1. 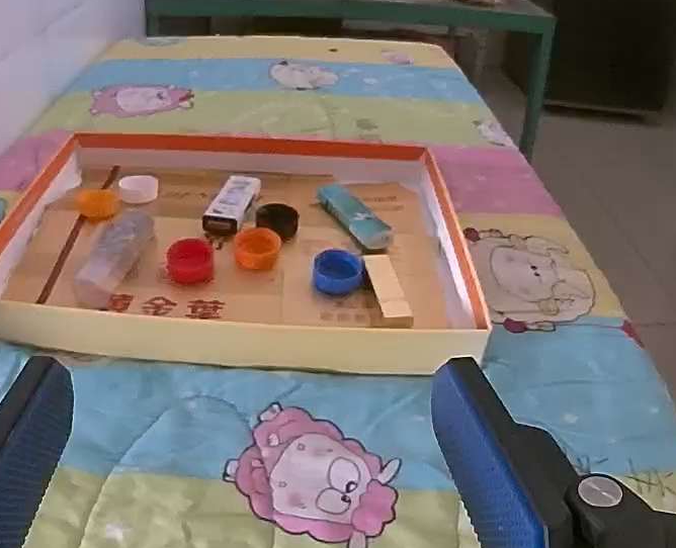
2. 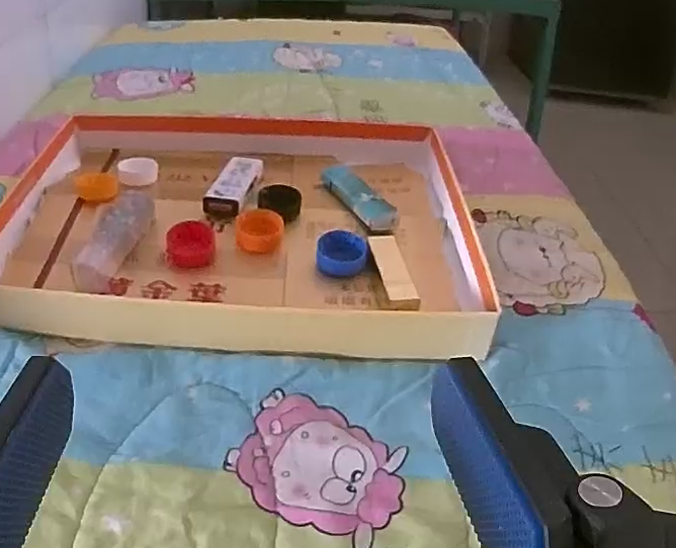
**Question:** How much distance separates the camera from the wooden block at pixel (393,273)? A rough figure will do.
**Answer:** about 0.36m

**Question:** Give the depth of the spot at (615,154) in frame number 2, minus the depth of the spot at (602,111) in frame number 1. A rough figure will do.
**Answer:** -0.43m

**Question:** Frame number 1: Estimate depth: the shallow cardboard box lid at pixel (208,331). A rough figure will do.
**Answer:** about 0.32m

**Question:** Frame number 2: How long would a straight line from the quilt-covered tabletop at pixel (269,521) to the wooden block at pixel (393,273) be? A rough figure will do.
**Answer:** about 0.16m

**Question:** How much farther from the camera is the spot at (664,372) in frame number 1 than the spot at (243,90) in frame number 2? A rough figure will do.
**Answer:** 0.50m

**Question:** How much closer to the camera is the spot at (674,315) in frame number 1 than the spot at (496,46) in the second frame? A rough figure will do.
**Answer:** 1.11m

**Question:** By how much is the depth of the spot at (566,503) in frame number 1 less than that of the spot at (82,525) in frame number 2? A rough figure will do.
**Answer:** 0.15m

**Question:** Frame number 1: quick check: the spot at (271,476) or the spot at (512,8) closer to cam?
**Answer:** the spot at (271,476)

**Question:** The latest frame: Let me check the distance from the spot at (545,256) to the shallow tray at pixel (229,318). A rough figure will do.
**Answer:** about 0.23m

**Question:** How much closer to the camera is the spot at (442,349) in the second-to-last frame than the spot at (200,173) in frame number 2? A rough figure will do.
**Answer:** 0.14m

